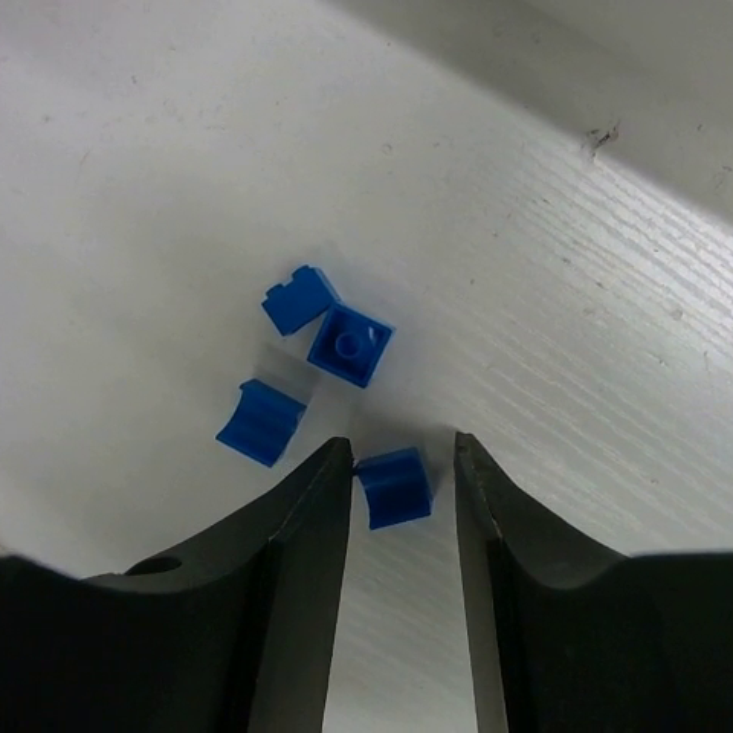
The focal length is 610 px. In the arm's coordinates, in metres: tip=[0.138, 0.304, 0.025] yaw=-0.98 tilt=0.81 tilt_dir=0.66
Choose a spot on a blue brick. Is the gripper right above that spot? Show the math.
Blue brick: at (393, 486)
Spot straight below the gripper: (401, 449)
Gap right in the picture ≈ -0.002 m
Gap up in the picture ≈ -0.008 m
Picture right, in the arm's axes = (cos(yaw), sin(yaw)) = (cos(-0.98), sin(-0.98)) = (0.557, -0.830)
Picture up, in the arm's axes = (-sin(yaw), cos(yaw)) = (0.830, 0.557)
Move = gap right × picture right + gap up × picture up = -0.002 × (0.557, -0.830) + (-0.008) × (0.830, 0.557) = (-0.008, -0.003) m
New position = tip + move = (0.138, 0.304) + (-0.008, -0.003) = (0.130, 0.301) m
Length of the move = √((-0.008)² + (-0.003)²) = 0.009 m
Lined up (within 0.02 m)? 0.009 < 0.02, so yes
